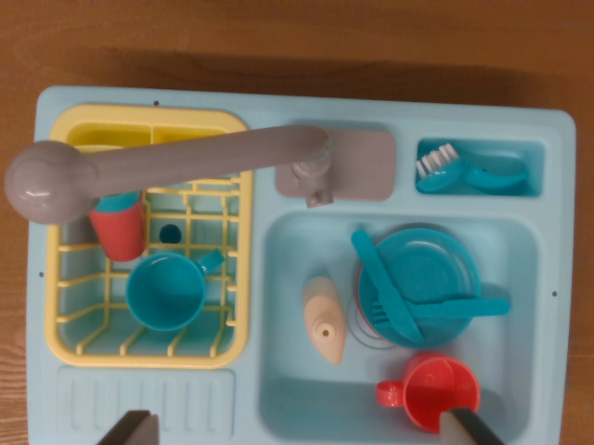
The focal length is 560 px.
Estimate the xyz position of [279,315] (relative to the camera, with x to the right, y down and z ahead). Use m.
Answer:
(-0.017, 0.074, 0.475)

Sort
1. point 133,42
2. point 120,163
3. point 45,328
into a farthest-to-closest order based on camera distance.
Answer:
point 133,42, point 45,328, point 120,163

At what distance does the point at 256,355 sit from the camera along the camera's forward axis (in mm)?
419

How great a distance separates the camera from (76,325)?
43.1cm

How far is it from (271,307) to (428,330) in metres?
0.13

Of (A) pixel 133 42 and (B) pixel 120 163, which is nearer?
(B) pixel 120 163

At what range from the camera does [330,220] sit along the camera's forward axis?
473 mm

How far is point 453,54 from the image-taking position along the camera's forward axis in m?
0.52

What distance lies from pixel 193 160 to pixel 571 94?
16.39 inches

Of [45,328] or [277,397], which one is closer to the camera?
[45,328]

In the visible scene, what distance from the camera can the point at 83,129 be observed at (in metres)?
0.42

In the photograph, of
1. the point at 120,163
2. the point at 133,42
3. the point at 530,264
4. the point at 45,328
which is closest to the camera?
the point at 120,163

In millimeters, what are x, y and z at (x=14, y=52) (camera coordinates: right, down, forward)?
(-255, -157, 509)

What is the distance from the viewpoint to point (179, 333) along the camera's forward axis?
44.4 cm

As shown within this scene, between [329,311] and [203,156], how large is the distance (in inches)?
7.51

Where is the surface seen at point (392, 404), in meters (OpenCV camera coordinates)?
(0.071, 0.136, 0.439)

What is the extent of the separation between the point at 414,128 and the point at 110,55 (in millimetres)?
283

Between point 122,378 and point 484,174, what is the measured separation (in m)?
0.31

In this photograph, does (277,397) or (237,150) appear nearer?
(237,150)

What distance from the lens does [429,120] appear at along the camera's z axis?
41.3 cm

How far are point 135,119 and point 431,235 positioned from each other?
9.74 inches

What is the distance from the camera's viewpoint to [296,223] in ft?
1.54

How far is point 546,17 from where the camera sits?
51.6 cm
